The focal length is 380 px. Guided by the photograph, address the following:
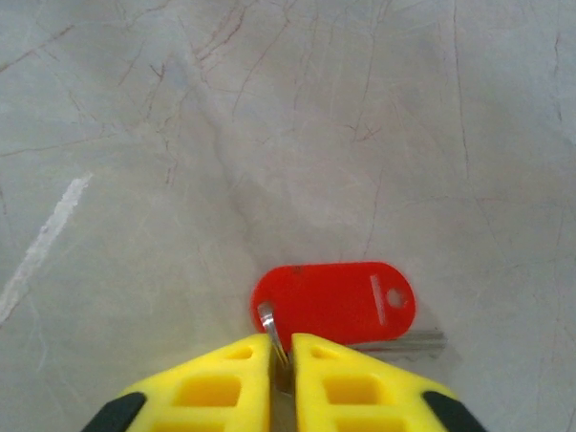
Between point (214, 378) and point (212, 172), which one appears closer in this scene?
point (214, 378)

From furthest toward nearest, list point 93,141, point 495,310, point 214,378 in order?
point 495,310 → point 93,141 → point 214,378

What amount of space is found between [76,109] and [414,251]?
0.11m

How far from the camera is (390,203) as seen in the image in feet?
0.40

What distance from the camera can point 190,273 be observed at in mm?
98

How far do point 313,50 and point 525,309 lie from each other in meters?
0.11

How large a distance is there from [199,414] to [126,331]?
4.1 centimetres

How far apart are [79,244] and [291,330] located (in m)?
0.06

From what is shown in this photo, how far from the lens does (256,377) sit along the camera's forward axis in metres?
0.07

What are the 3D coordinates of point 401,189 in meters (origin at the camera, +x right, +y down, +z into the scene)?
(0.037, -0.009, 0.124)

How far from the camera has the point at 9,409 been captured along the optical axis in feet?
0.26

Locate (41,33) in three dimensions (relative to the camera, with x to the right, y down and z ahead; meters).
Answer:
(-0.071, -0.052, 0.104)

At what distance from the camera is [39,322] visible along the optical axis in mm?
85

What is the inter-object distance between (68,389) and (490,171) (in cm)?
14.5

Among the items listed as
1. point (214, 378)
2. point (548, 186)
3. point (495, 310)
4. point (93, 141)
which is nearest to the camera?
point (214, 378)

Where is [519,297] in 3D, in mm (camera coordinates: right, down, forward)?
(76, 27, 125)

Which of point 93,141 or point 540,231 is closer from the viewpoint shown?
point 93,141

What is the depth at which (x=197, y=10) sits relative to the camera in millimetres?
122

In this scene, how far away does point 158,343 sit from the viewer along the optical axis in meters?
0.09

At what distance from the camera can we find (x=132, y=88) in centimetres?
10.8

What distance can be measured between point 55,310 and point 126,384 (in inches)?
0.96

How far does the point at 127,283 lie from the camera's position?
3.65 inches

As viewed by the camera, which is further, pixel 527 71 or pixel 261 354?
pixel 527 71
